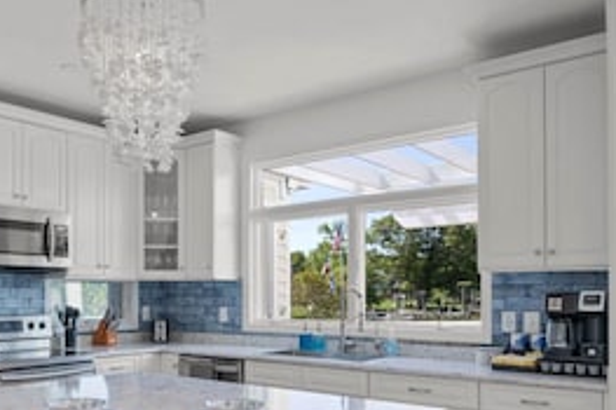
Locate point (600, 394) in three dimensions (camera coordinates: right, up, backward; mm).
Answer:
(1286, -873, -3266)

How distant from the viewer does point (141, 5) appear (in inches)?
96.2

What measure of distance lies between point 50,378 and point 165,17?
248 cm

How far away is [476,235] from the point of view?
13.9ft

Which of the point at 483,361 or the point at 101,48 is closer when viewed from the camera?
the point at 101,48

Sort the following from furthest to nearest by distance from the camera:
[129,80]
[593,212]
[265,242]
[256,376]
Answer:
[265,242] > [256,376] > [593,212] > [129,80]

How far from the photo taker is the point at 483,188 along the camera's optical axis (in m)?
4.01

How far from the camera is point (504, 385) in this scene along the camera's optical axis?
3514mm

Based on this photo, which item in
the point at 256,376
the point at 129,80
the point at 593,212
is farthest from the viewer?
the point at 256,376

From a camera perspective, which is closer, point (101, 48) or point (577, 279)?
point (101, 48)

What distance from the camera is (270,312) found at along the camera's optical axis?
210 inches

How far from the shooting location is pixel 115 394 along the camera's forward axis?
251 centimetres

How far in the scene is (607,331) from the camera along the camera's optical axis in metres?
3.46

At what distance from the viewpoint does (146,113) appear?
241 cm

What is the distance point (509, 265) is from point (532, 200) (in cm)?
36

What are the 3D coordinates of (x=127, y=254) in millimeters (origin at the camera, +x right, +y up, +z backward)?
(-1408, -380, -5106)

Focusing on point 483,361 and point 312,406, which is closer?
point 312,406

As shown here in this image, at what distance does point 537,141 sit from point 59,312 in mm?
3330

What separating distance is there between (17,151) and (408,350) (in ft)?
9.45

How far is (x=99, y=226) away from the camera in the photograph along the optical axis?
4.87 m

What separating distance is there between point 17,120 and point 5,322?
1.34 metres

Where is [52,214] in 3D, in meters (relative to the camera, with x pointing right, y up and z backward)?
(-1.73, -0.06, -4.38)

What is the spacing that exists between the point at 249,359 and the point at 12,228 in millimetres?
1760
